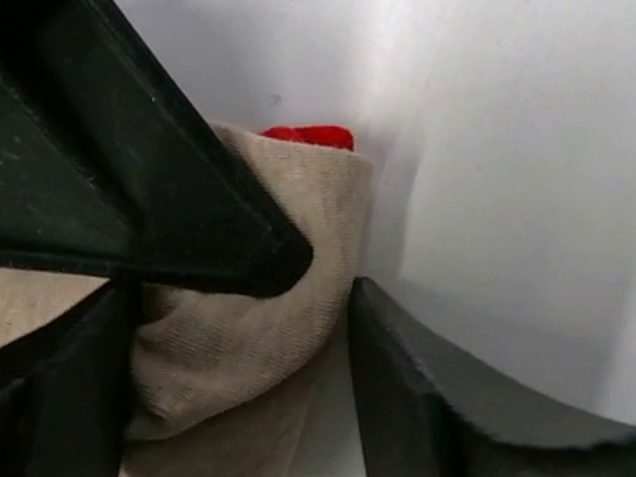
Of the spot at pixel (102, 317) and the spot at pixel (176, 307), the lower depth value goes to the spot at pixel (102, 317).
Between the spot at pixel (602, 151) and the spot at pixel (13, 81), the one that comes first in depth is the spot at pixel (13, 81).
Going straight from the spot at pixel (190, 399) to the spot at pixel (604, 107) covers 11.0 cm.
